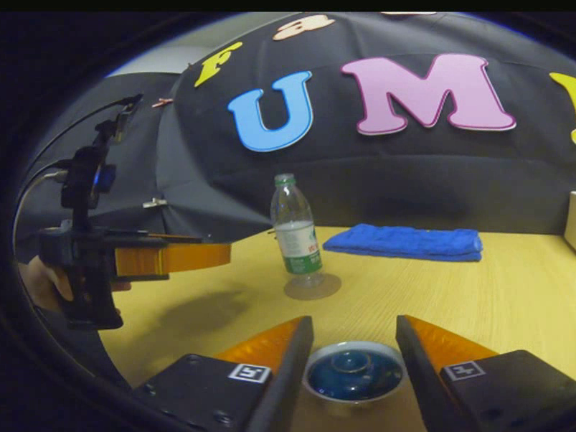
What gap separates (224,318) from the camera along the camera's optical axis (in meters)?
0.330

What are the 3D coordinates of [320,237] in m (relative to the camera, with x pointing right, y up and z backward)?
(0.096, -0.070, -0.663)

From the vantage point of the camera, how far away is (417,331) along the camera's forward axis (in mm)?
98

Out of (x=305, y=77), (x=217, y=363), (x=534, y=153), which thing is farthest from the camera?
(x=305, y=77)

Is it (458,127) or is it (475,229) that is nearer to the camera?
(458,127)

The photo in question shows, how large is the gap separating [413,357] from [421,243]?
42.7 centimetres

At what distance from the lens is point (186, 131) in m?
0.952

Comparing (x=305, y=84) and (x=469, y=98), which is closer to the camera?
(x=469, y=98)

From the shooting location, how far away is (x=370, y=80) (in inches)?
18.06

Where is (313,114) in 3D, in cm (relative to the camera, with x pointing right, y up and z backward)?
(5.3, 32.5, -58.8)

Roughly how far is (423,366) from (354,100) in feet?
2.012

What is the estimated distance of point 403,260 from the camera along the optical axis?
1.343 feet

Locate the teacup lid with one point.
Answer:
(353, 372)

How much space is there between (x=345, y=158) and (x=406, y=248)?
31.7cm

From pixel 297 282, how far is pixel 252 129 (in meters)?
0.587

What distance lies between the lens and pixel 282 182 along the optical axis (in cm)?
36.4

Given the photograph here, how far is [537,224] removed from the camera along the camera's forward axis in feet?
1.039

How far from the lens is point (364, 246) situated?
1.601 feet
